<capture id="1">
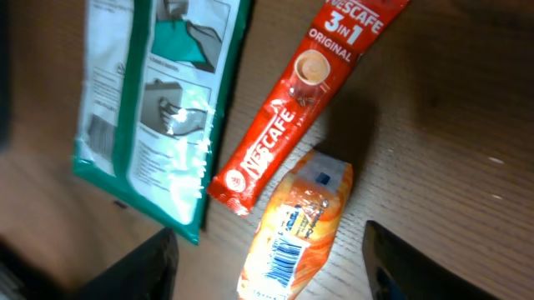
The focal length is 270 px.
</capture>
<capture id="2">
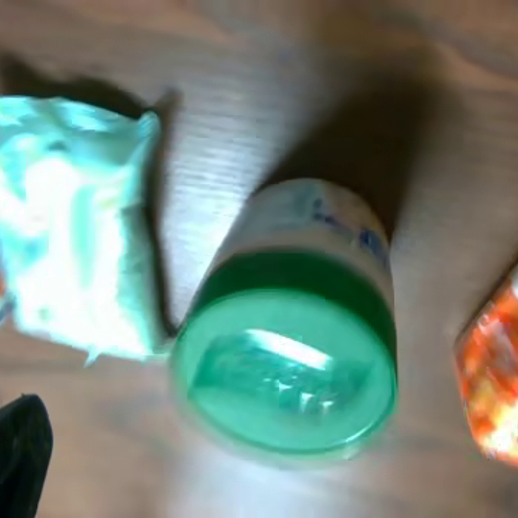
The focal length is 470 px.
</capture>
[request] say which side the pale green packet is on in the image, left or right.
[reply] left
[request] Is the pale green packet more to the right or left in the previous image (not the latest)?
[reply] left
